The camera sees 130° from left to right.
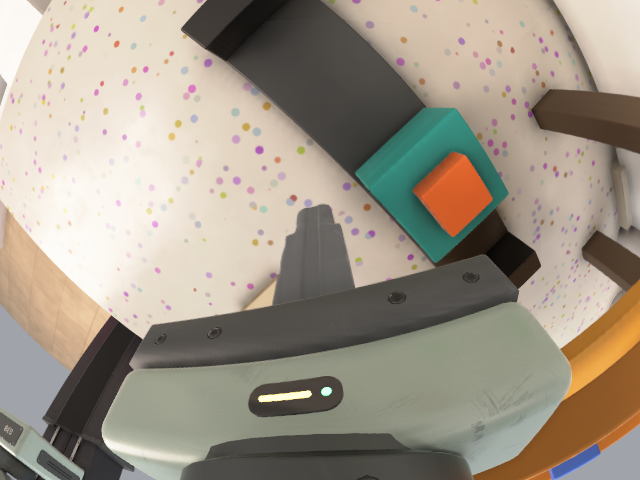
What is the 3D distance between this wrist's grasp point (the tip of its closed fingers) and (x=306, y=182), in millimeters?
99

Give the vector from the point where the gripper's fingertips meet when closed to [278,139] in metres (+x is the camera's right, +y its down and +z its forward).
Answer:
(-0.038, -0.084, 0.068)

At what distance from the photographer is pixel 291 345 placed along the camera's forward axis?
2.45 inches

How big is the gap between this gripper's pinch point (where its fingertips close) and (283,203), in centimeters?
10.4

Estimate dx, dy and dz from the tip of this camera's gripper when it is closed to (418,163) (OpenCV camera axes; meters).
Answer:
(0.071, -0.043, 0.001)

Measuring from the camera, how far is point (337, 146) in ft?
0.798

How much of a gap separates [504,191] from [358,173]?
0.418 ft

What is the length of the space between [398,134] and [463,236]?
0.102m

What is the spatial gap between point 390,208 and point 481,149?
0.087 m

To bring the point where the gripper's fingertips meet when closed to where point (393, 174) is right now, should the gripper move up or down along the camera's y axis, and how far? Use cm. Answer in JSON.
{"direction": "up", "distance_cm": 3.4}

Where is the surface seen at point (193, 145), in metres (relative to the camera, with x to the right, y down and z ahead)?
(-0.125, -0.094, 0.249)

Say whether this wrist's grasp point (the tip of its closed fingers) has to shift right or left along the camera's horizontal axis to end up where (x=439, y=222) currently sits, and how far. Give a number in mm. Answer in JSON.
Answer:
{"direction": "right", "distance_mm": 90}

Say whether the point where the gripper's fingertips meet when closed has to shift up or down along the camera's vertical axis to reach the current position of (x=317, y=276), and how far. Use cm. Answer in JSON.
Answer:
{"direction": "down", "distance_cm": 2.5}

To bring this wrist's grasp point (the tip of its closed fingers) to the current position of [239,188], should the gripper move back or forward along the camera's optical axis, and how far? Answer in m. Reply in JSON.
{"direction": "forward", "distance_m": 0.086}

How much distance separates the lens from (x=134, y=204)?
0.884ft

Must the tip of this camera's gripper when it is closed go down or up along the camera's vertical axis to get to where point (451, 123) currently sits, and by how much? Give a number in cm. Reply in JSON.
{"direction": "up", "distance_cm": 7.2}

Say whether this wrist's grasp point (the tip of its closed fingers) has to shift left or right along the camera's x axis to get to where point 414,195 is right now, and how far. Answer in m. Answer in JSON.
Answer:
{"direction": "right", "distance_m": 0.071}

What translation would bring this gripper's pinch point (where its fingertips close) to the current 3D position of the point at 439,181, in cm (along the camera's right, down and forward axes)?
(8.1, -2.8, -1.2)

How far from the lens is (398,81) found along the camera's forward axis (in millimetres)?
219

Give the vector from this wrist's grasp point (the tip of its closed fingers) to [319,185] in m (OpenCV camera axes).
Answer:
(0.001, -0.042, 0.089)
